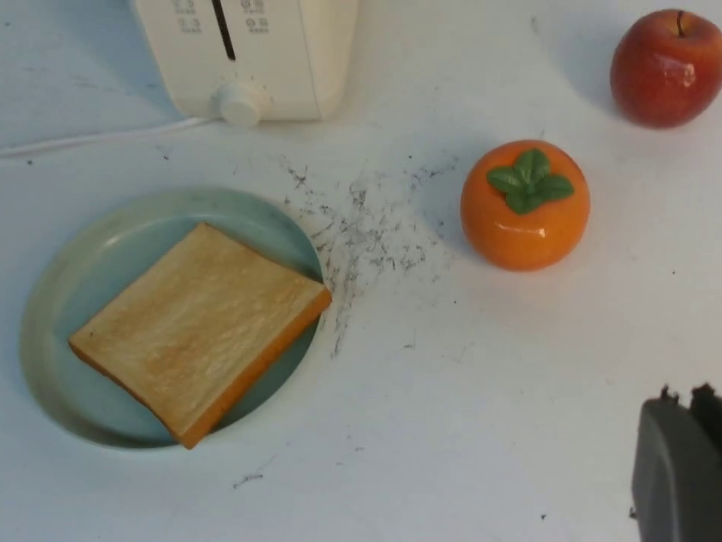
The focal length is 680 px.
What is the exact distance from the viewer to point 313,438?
15.87 inches

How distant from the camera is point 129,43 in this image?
24.46 inches

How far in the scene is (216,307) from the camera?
0.411 metres

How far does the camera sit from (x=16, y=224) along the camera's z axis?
51.5 centimetres

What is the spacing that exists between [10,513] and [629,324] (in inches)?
14.98

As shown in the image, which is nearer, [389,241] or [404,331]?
[404,331]

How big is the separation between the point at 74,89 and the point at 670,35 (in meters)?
0.468

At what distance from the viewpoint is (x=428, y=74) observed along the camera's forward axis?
1.872 feet

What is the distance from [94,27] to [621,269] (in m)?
0.502

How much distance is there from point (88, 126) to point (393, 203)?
25.7cm

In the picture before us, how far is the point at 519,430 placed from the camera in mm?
393

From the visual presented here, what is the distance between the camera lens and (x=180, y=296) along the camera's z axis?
1.382 feet

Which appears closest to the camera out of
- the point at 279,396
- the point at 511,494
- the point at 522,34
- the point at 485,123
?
the point at 511,494

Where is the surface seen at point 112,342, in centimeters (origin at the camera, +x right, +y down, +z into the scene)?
(-14.5, 4.2, 41.4)

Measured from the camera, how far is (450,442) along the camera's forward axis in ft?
1.290

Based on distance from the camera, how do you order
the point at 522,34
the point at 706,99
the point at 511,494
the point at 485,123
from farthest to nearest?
the point at 522,34, the point at 485,123, the point at 706,99, the point at 511,494

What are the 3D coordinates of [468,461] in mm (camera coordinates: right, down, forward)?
(61, 109, 386)

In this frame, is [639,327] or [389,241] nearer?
[639,327]

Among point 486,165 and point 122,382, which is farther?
point 486,165

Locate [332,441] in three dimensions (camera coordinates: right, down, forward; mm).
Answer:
(-16, 100, 401)

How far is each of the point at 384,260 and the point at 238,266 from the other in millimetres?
99

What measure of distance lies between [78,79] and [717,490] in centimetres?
61.7

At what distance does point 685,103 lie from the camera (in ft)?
1.538
